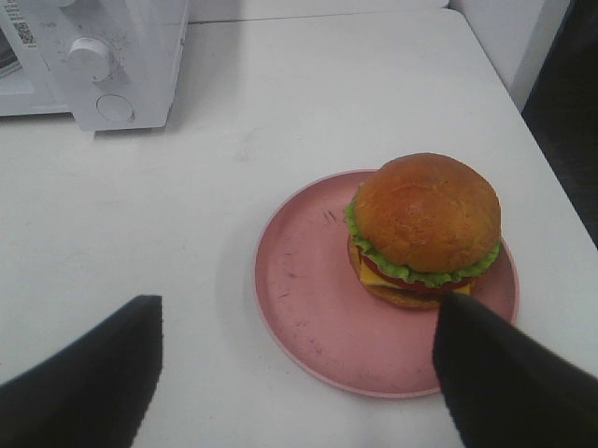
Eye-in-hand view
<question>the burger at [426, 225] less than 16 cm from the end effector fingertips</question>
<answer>Nope</answer>
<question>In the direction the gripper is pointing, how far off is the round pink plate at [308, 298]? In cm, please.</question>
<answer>Roughly 22.9 cm ahead of the tips.</answer>
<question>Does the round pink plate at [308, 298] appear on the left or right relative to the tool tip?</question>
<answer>The round pink plate at [308, 298]? right.</answer>
